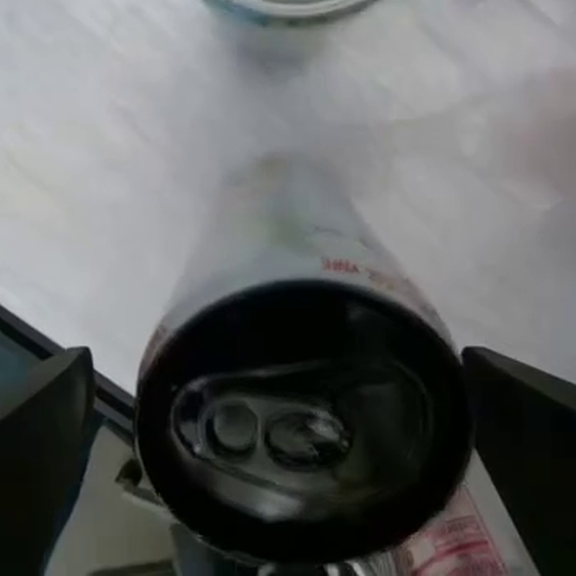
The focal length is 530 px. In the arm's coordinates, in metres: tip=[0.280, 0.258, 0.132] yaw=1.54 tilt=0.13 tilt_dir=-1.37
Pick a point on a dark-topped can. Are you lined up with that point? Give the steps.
Dark-topped can: pixel (304, 416)
Going straight down, the gripper lands at: (286, 371)
Gap right in the picture ≈ 0.004 m
Gap up in the picture ≈ 0.005 m (measured parallel to the ground, though from here the point appears below the landing spot)
Picture right, in the arm's axes = (cos(yaw), sin(yaw)) = (cos(1.54), sin(1.54)) = (0.031, 1.000)
Picture up, in the arm's axes = (-sin(yaw), cos(yaw)) = (-1.000, 0.031)
Move = gap right × picture right + gap up × picture up = 0.004 × (0.031, 1.000) + 0.005 × (-1.000, 0.031) = (-0.005, 0.004) m
Target = tip + move = (0.280, 0.258) + (-0.005, 0.004) = (0.275, 0.262) m
Length of the move = √((-0.005)² + 0.004²) = 0.006 m
Lined up (within 0.02 m)? 0.006 < 0.02, so yes
